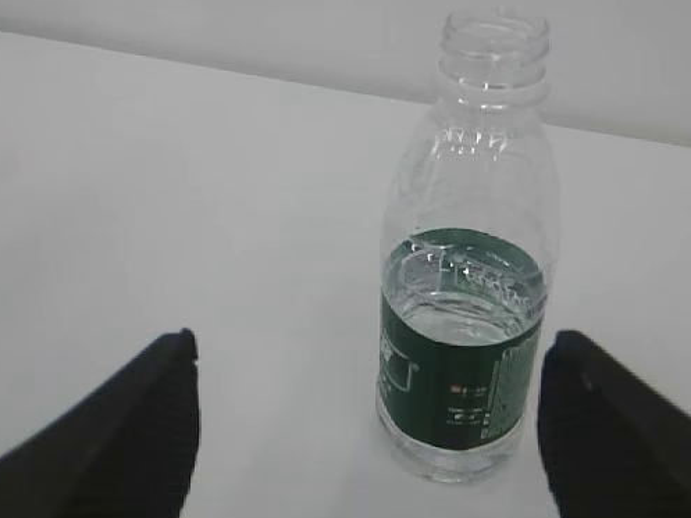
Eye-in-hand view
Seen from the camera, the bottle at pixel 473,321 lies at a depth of 22 centimetres.
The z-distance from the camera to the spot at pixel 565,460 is 11 centimetres.
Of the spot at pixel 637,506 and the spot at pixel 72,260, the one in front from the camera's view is the spot at pixel 637,506.
